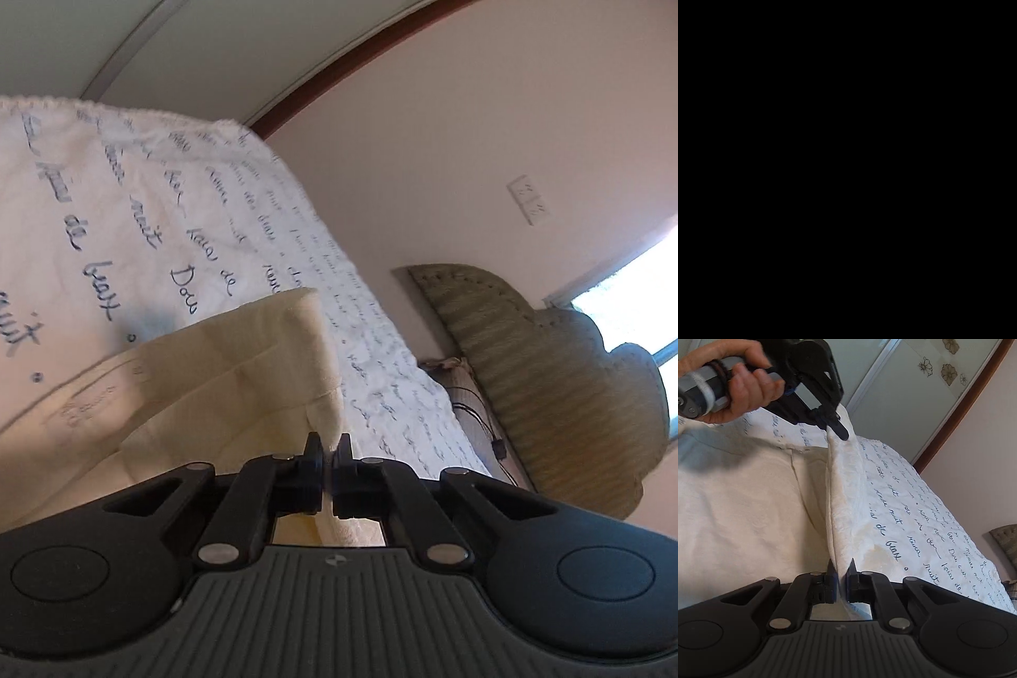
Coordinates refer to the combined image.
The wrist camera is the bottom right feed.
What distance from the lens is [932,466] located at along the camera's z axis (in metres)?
1.562

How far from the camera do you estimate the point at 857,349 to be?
0.715 metres

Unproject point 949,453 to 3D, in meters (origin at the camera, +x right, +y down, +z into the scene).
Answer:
(0.816, -0.441, 1.440)

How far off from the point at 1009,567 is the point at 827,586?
147.8cm

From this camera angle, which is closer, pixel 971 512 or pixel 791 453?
pixel 791 453

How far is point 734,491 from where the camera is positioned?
216 millimetres

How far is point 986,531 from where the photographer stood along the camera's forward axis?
118.6cm

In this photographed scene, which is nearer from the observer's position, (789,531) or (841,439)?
(789,531)

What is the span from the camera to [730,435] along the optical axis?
0.277 m

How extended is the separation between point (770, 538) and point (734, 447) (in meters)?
0.171

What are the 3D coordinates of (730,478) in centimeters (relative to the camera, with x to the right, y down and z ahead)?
(-14.8, -4.0, 22.7)

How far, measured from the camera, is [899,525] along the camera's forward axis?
0.372m

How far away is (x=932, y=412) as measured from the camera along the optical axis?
1253mm

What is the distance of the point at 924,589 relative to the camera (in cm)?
8.1

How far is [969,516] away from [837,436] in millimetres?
1391

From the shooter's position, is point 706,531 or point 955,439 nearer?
point 706,531

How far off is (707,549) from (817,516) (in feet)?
0.457
